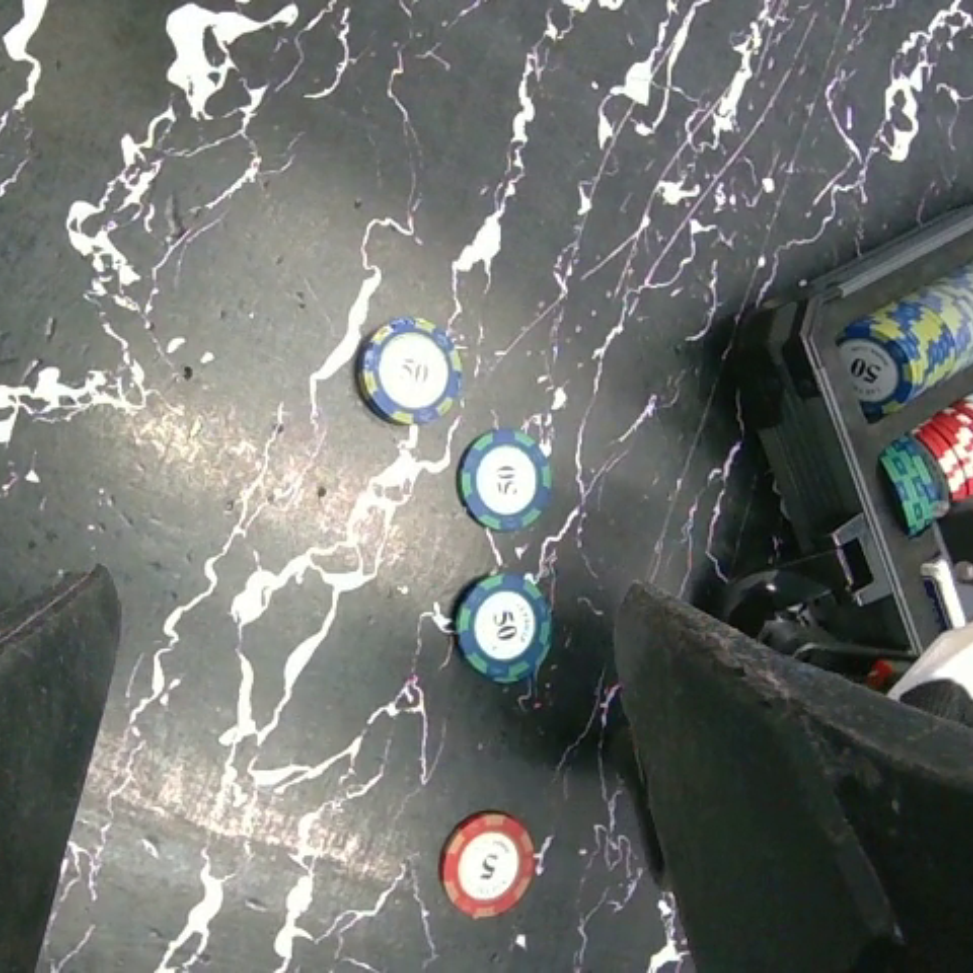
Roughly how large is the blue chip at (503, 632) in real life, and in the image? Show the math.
True span ~ 4.2 cm
Edges: (503, 574), (503, 682)
Apparent span = 682 - 574 = 108 px
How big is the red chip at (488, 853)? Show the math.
True span ~ 4.1 cm
Edges: (488, 811), (488, 917)
Apparent span = 917 - 811 = 106 px
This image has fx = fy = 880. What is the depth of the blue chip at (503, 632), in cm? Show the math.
Distance = focal length * true span / apparent span = 880 * 4.2 / 108 = 34.2 cm
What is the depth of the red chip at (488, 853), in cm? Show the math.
Distance = focal length * true span / apparent span = 880 * 4.1 / 106 = 34.0 cm
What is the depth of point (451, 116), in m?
0.342
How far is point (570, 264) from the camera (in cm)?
36.1
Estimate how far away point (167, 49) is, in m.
0.303
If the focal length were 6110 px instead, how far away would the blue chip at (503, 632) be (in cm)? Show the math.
Distance = focal length * true span / apparent span = 6110 * 4.2 / 108 = 237.6 cm
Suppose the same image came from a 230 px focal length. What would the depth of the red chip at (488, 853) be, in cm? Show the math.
Distance = focal length * true span / apparent span = 230 * 4.1 / 106 = 8.9 cm
